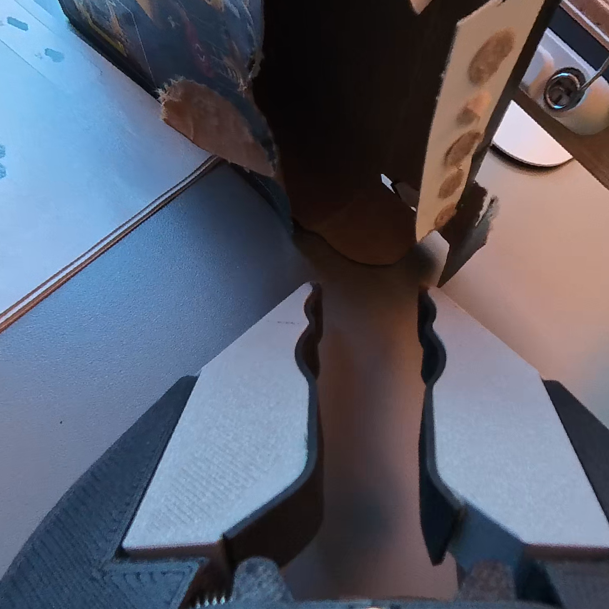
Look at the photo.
I want the depth gap: how far behind point <440, 333> is point <600, 413>?
By about 0.06 m.

i need the depth for point <454, 418>
Around 0.08 m.

Would you say point <570, 304> sits under 0.4 m away from the camera? Reply YES or NO.
YES

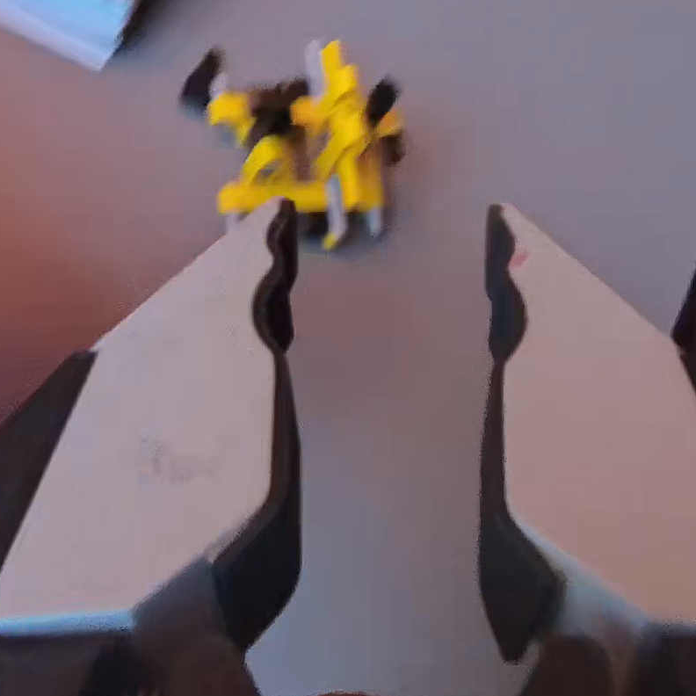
I want the depth gap: how far behind point <105, 249> is point <625, 145>?
By about 0.06 m.

i need the depth for point <436, 370>
Around 0.24 m.

Would you say point <371, 158> sits under 0.5 m away from the camera? Reply YES or NO.
YES

